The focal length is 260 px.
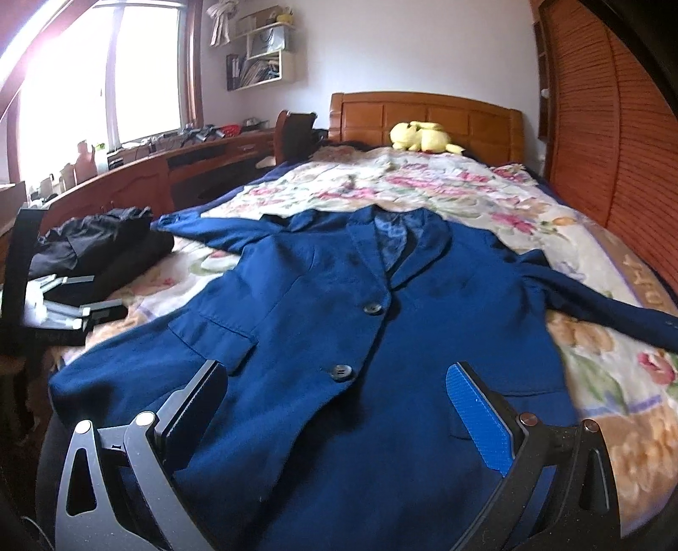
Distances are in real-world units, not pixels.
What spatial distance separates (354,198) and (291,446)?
0.70 metres

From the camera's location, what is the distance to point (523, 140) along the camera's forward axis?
1329mm

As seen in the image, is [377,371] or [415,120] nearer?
[377,371]

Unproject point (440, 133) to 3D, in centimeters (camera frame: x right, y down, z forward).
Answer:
(60.8, -95.4, 135.5)

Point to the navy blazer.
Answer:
(339, 305)

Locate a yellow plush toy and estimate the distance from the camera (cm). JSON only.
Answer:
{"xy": [419, 137], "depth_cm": 139.9}

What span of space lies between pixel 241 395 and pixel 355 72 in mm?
2230

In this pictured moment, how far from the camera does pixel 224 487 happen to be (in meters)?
0.11

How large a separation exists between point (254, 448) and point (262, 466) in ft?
0.04

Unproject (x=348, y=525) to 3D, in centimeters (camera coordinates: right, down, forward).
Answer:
(0.4, 11.4, 9.6)

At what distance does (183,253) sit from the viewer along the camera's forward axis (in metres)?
0.43

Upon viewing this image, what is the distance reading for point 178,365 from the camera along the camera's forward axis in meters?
0.19

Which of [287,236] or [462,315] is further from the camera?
[287,236]

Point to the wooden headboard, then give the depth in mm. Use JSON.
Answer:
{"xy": [428, 116], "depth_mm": 1500}

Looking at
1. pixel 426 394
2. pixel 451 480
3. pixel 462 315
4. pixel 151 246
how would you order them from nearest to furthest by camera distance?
pixel 451 480 < pixel 426 394 < pixel 462 315 < pixel 151 246

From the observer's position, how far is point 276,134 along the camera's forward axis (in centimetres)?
125.8

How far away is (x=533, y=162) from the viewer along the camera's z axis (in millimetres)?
1408

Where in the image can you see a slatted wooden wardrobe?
(606, 126)

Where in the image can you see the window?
(98,76)

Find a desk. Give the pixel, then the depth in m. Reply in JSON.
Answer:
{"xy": [140, 178], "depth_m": 0.950}

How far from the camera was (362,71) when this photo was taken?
154.3cm

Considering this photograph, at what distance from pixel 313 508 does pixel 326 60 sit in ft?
7.91

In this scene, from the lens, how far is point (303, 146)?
1.52 meters
